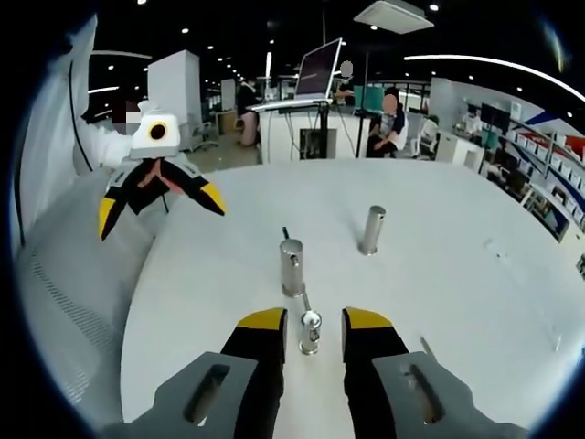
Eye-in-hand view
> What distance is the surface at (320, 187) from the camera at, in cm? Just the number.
39.7
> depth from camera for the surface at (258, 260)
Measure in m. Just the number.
0.234
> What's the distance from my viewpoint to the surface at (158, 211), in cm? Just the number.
32.3
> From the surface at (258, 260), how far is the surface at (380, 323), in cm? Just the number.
17.7
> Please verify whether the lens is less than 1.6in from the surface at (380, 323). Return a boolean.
False
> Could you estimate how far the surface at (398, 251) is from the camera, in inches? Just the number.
9.7
